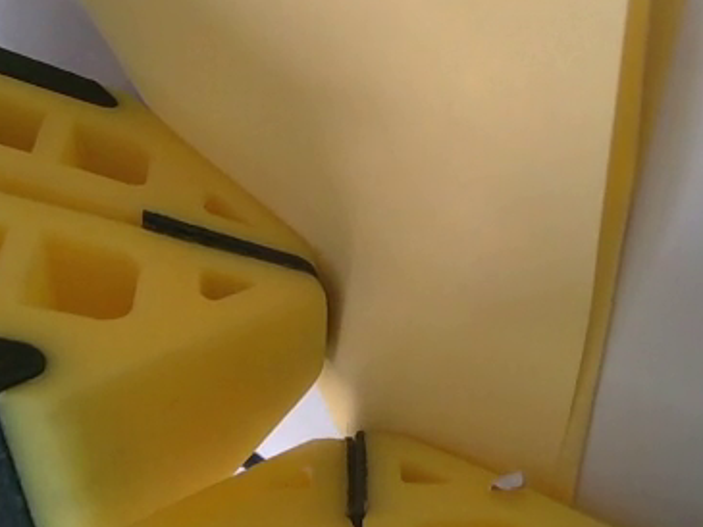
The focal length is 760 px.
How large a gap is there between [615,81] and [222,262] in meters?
0.044

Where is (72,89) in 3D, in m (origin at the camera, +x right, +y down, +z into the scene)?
(-0.036, -0.023, 0.096)

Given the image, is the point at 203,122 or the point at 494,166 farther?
the point at 203,122

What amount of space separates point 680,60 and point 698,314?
0.072 ft

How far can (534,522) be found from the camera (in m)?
0.071

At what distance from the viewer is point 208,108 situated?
9.5 centimetres

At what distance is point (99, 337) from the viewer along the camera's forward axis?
67 millimetres

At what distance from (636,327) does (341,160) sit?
35 millimetres

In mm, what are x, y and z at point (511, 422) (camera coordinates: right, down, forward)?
(16, 16, 80)

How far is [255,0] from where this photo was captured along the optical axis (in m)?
0.083

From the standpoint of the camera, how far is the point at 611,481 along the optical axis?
0.076 metres

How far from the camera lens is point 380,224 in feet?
0.270

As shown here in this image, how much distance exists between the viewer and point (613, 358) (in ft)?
0.239

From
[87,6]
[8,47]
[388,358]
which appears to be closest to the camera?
[388,358]

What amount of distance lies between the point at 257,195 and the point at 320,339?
0.066 feet

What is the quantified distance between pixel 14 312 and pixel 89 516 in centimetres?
1.9

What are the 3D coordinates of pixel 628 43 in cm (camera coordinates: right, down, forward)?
(2.3, -1.8, 6.2)

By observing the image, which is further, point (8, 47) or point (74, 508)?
point (8, 47)

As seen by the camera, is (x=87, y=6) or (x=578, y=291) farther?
(x=87, y=6)

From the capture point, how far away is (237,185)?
0.096 metres

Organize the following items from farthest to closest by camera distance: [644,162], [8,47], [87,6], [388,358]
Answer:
1. [8,47]
2. [87,6]
3. [388,358]
4. [644,162]

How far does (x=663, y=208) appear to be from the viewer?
66 mm
